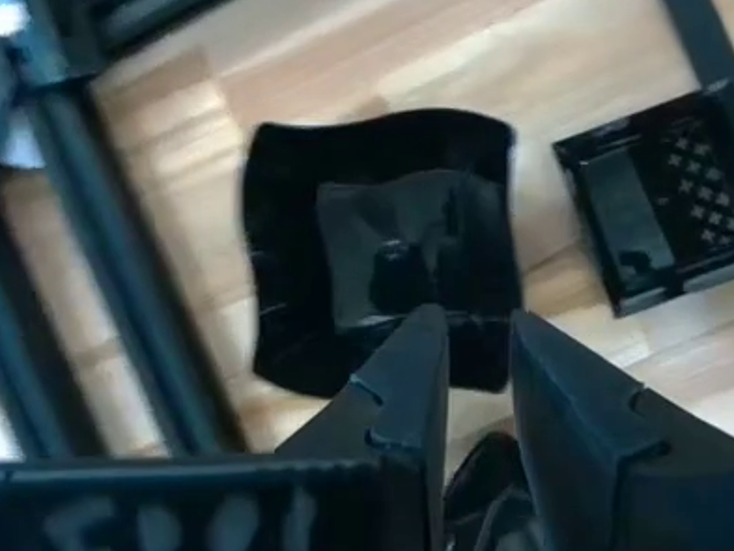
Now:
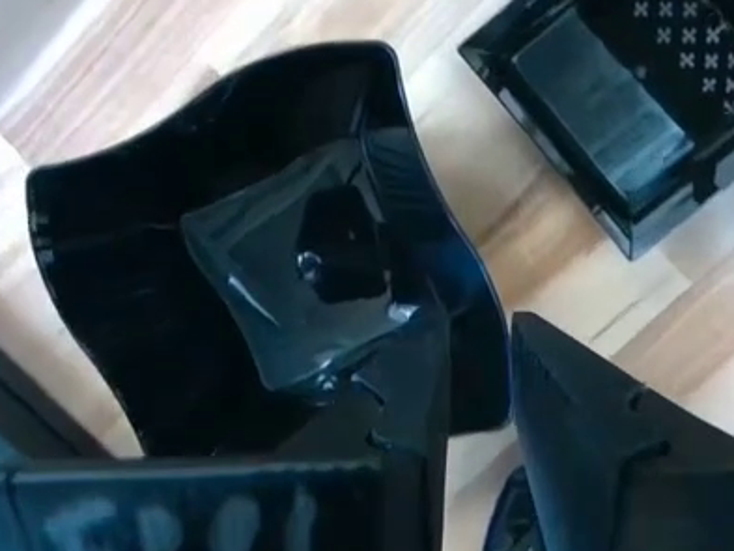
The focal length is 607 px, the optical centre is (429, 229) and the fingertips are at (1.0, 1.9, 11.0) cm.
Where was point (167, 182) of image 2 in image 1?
[329, 159]
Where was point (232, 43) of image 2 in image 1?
[399, 86]
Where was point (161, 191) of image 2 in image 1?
[322, 164]
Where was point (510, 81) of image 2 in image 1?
[575, 176]
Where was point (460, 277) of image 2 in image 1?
[503, 293]
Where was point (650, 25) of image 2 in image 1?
[678, 174]
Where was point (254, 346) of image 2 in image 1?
[336, 290]
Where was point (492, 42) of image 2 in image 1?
[571, 147]
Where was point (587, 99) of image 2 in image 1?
[618, 206]
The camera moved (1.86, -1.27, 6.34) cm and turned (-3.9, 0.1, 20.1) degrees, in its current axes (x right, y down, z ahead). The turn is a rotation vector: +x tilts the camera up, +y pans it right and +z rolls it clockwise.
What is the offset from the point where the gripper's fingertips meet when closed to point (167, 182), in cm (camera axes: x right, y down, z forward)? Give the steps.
In image 1: (329, 159)
Lens distortion: small
Corrected for the turn = (329, 159) rotated by (3.9, -0.1, -20.1) degrees = (302, 157)
Disparity in x = 302 − 167 = 135 px
Pixels from centre = 302 − 429 = -127 px
Depth = (focal length × move right − pixels from centre × move ahead) / disparity = (607 × 1.86 − (-127) × 6.34) / 135 = (1129.02 − (-805.18)) / 135 = 1934.2 / 135 = 14.3 cm
Right of the camera = (x − centre x) × depth / focal length = (167 − 429) × 14.3 / 607 = -6.2 cm
Down from the camera = (y − centre y) × depth / focal length = (182 − 229) × 14.3 / 607 = -1.1 cm
Offset = (right, down, depth) − fingertips = (-6.2, -1.1, 14.3) − (1.0, 1.9, 11.0) = (-7.2, -3.0, 3.3) cm
Is that point where the fingertips would close? no
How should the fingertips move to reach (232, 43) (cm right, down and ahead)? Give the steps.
In image 1: (399, 86)
Lens distortion: small
Corrected for the turn = (399, 86) rotated by (3.9, -0.1, -20.1) degrees = (342, 62)
Disparity in x = 342 − 232 = 110 px
Pixels from centre = 342 − 429 = -87 px
Depth = (focal length × move right − pixels from centre × move ahead) / disparity = (607 × 1.86 − (-87) × 6.34) / 110 = (1129.02 − (-551.58)) / 110 = 1680.6 / 110 = 15.3 cm
Right of the camera = (x − centre x) × depth / focal length = (232 − 429) × 15.3 / 607 = -5.0 cm
Down from the camera = (y − centre y) × depth / focal length = (43 − 229) × 15.3 / 607 = -4.7 cm
Offset = (right, down, depth) − fingertips = (-5.0, -4.7, 15.3) − (1.0, 1.9, 11.0) = (-6.0, -6.6, 4.3) cm
Is that point where the fingertips would close? no
